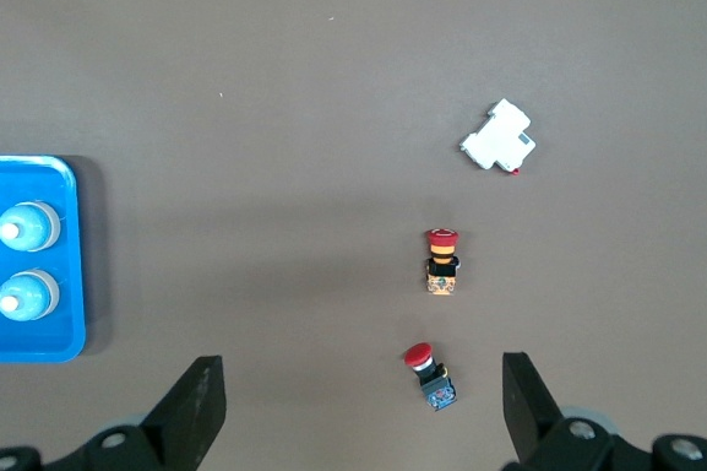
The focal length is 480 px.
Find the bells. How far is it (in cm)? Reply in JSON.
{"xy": [27, 226], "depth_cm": 57.4}
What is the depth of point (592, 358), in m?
0.612
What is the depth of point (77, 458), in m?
0.101
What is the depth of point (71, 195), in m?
0.575
